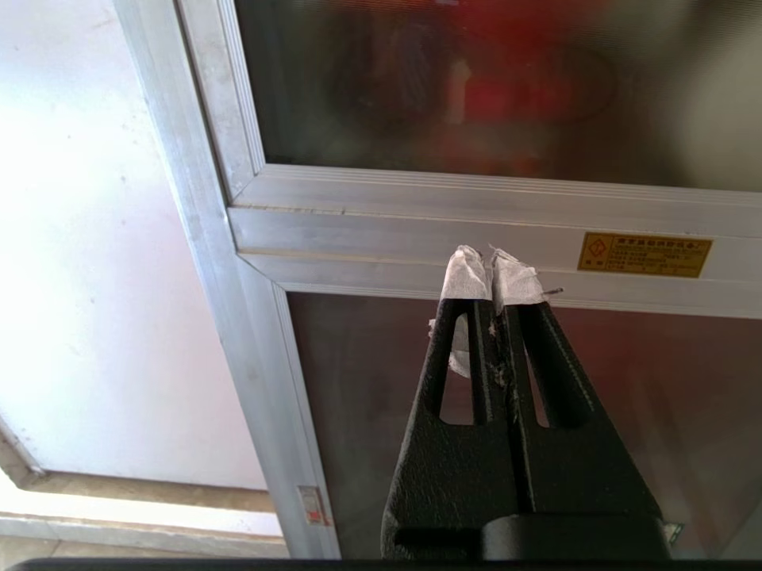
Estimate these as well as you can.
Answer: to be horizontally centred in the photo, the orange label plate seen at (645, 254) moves left.
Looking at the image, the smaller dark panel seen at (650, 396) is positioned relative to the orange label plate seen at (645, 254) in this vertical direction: down.
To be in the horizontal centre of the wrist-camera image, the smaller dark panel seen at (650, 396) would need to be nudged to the left.
